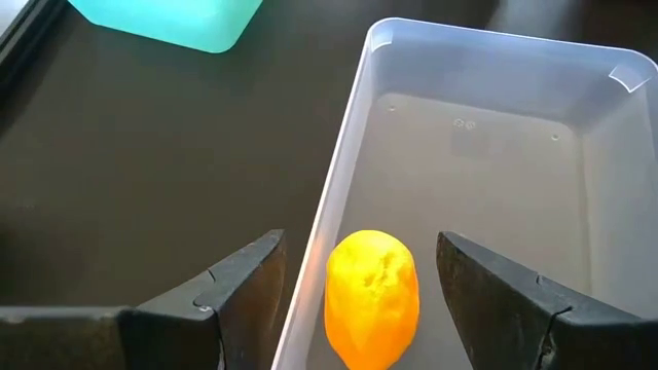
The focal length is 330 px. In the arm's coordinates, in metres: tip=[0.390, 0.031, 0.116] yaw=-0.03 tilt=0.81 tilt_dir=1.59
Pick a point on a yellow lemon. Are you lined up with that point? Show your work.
Yellow lemon: pixel (372, 299)
Where the gripper would land if it went straight down: (359, 286)
Error right in the picture ≈ 0.007 m
Error up in the picture ≈ -0.007 m
Picture right, in the arm's axes = (cos(yaw), sin(yaw)) = (cos(-0.03), sin(-0.03)) = (1.000, -0.030)
Picture up, in the arm's axes = (-sin(yaw), cos(yaw)) = (0.030, 1.000)
Move = error right * picture right + error up * picture up = 0.007 * (1.000, -0.030) + (-0.007) * (0.030, 1.000) = (0.007, -0.007) m
New position = tip + move = (0.390, 0.031) + (0.007, -0.007) = (0.397, 0.024) m
Length of the move = sqrt(0.007^2 + (-0.007)^2) = 0.010 m
Lined up (within 0.02 m)? 0.010 < 0.02, so yes
